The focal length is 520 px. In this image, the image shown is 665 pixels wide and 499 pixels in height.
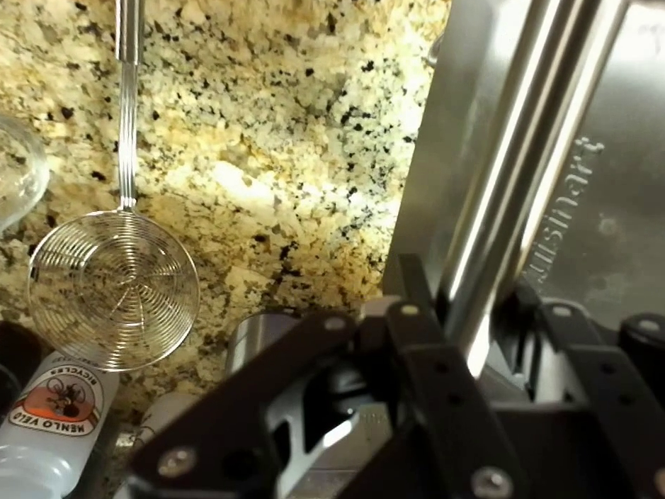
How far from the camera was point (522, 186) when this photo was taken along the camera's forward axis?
0.122 meters

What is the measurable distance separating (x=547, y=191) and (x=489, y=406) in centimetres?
5.9

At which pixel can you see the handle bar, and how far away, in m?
(534, 133), 0.116 m

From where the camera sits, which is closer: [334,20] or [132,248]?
[334,20]

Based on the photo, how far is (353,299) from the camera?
0.520 metres

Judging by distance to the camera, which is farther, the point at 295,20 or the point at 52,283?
the point at 52,283

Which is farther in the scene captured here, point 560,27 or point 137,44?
point 137,44

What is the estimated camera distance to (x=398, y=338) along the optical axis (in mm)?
112

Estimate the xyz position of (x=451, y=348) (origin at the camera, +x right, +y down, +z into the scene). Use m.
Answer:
(0.024, 0.020, 0.102)

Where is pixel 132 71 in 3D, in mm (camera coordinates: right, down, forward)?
(-148, -133, 397)

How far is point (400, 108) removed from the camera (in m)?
0.425

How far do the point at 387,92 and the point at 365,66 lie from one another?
1.07 inches

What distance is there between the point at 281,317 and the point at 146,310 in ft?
0.423

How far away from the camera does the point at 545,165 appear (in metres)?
0.119

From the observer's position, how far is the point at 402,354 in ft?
0.331

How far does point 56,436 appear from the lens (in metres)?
0.438

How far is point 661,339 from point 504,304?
0.042 m

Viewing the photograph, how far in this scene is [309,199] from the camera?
463 millimetres
